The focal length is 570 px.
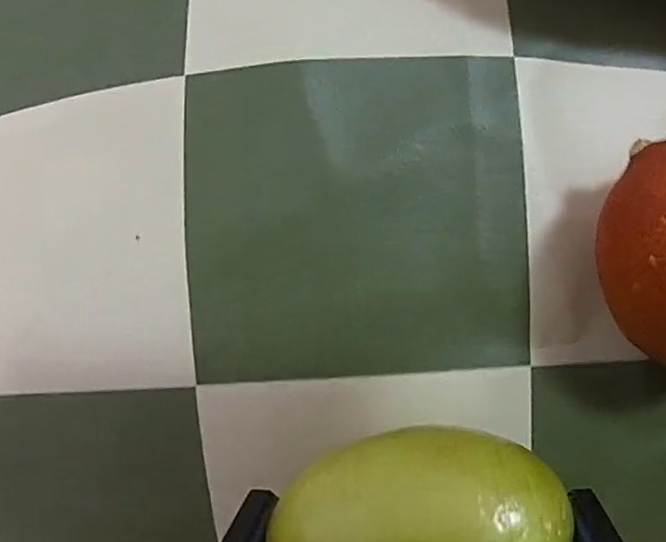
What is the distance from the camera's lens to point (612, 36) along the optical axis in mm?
114

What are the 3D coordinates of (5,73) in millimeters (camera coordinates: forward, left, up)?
(122, 85, 53)

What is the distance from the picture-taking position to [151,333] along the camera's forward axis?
0.118 meters

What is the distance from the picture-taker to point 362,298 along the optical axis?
0.115 metres

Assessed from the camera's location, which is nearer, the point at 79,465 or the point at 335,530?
the point at 335,530

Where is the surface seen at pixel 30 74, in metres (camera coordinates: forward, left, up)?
(0.122, 0.077, 0.051)

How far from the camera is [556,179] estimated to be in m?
0.113

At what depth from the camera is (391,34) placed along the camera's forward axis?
116 millimetres

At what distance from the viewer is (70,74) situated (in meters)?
0.121

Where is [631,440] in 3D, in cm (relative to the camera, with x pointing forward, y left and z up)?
(11.1, -6.7, -3.7)

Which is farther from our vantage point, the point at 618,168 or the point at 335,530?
the point at 618,168

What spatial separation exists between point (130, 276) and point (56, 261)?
2.0 centimetres

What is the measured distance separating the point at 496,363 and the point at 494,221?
0.098ft

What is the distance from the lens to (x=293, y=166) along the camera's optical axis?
0.383ft

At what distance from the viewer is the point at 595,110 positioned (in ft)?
0.372

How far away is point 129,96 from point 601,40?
108mm

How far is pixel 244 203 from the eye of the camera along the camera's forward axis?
0.117 metres

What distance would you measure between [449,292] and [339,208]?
0.028 m

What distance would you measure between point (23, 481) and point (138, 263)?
0.207ft

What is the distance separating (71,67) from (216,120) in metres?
0.042
